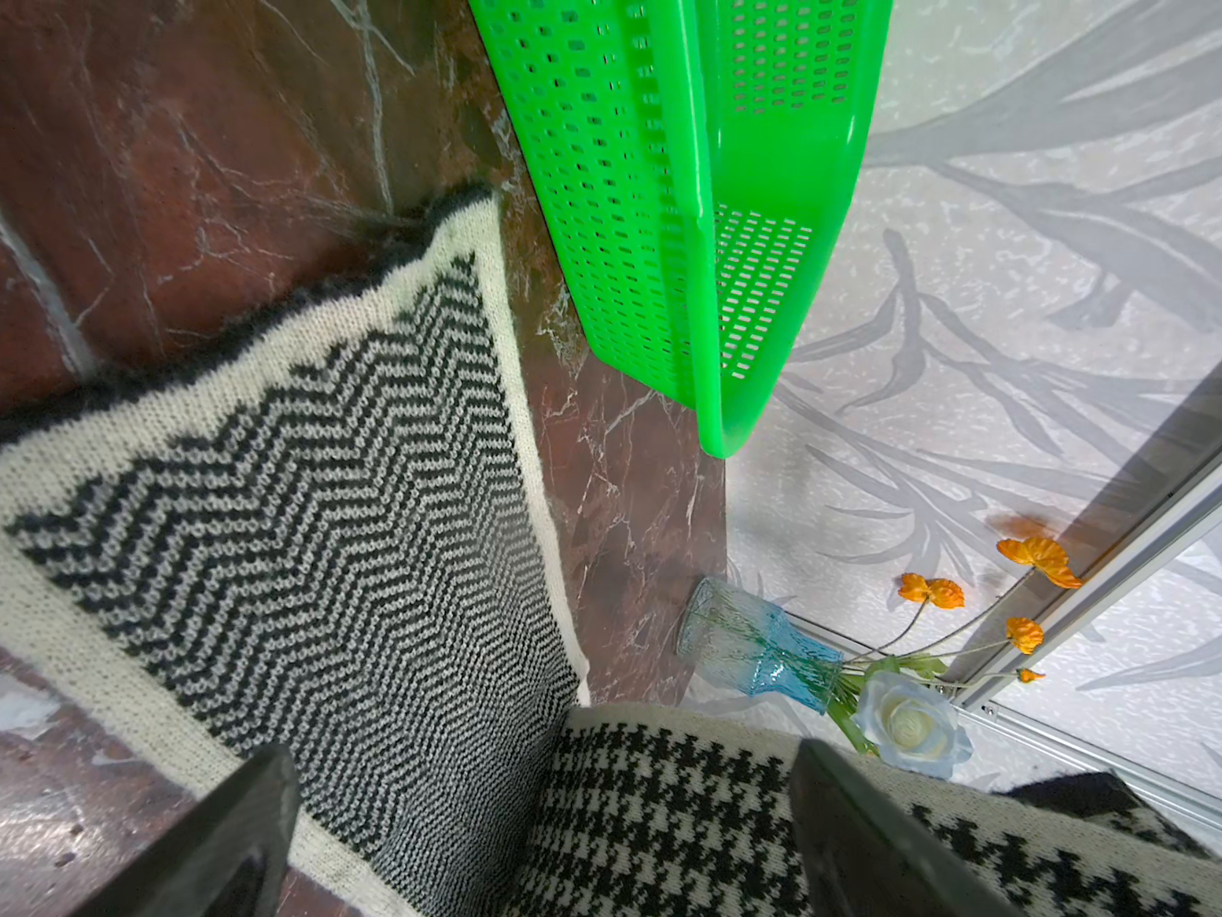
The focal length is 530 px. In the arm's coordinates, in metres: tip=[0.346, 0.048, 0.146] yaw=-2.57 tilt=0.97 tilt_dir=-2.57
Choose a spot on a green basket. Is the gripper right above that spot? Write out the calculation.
Green basket: at (690, 112)
Spot straight below the gripper: (190, 531)
Error right in the image ≈ 0.111 m
Error up in the image ≈ 0.104 m
Image right, in the arm's axes = (cos(yaw), sin(yaw)) = (cos(-2.57), sin(-2.57)) = (-0.841, -0.541)
Image up, in the arm's axes = (-sin(yaw), cos(yaw)) = (0.541, -0.841)
Move = error right × image right + error up × image up = 0.111 × (-0.841, -0.541) + 0.104 × (0.541, -0.841) = (-0.037, -0.148) m
Target = tip + move = (0.346, 0.048) + (-0.037, -0.148) = (0.309, -0.100) m
Distance to move = √((-0.037)² + (-0.148)²) = 0.153 m
Lined up (within 0.02 m)? 0.153 ≥ 0.02, so no
